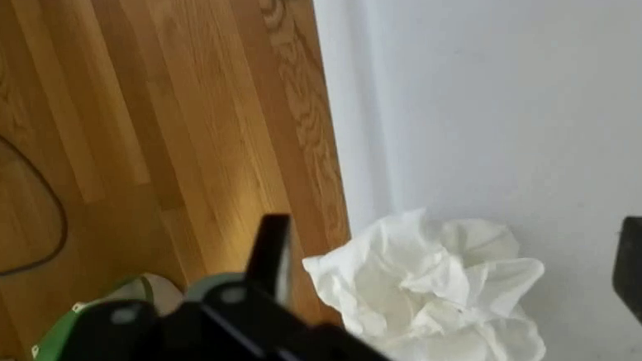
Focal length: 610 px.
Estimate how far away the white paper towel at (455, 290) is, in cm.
26.6
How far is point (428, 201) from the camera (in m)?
0.261
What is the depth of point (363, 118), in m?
0.257
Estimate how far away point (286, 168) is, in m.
1.331
